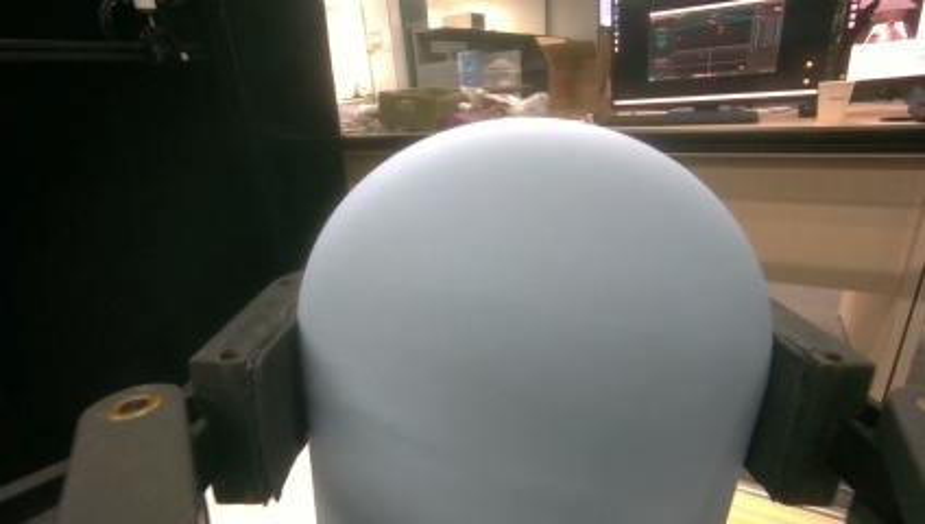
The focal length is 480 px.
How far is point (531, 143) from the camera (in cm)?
7.2
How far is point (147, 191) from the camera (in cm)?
116.2
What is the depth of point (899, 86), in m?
1.358
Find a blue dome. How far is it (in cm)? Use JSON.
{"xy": [535, 328], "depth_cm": 6.6}
